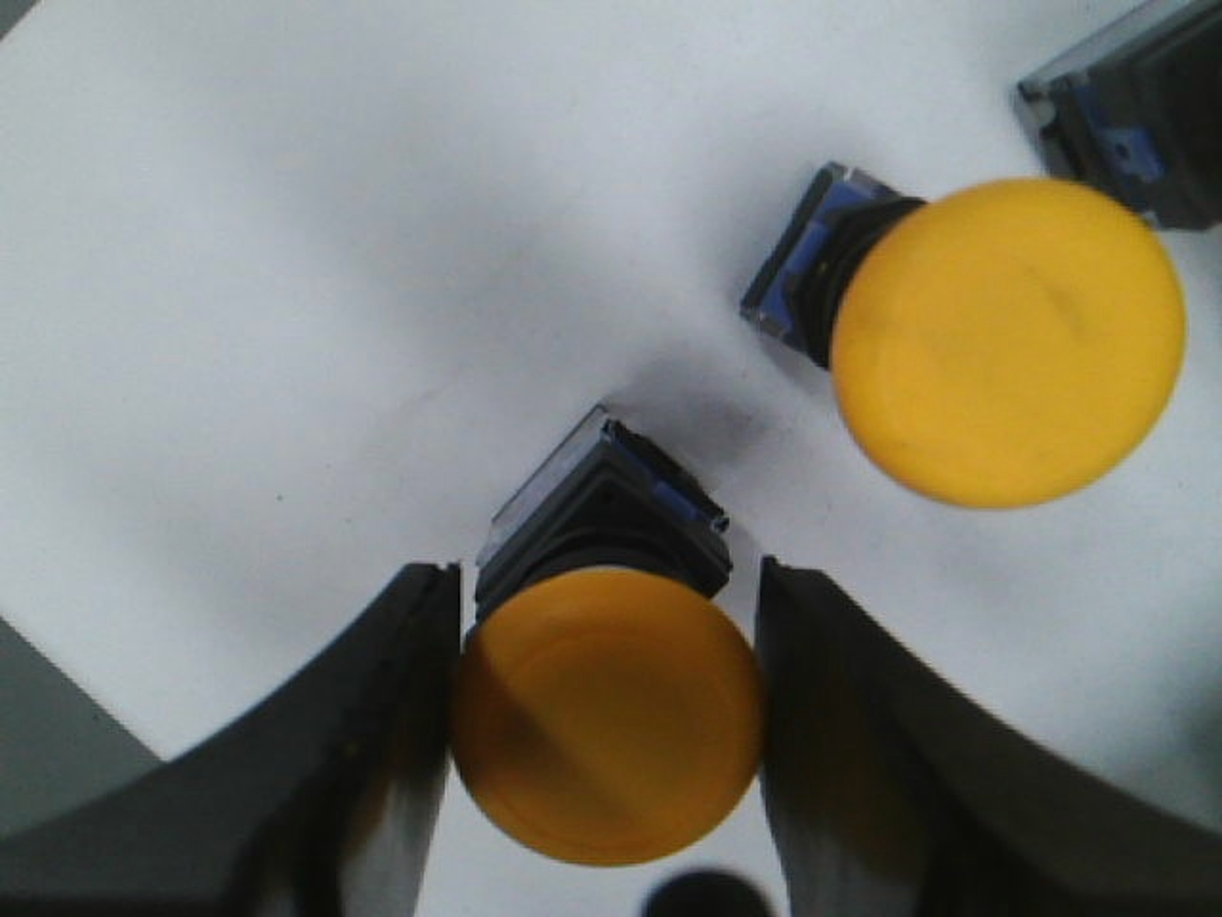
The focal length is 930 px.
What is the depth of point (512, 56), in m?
0.163
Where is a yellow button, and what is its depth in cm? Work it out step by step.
Position in the image: (1007, 339)
Endpoints: (833, 342), (1182, 342)
Apparent size = 1182 - 833 = 349 px
True size ≈ 3.7 cm
Distance = focal length × true size / apparent size = 930 × 3.7 / 349 = 9.9 cm
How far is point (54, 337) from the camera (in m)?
0.174
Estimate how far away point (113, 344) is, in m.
0.175
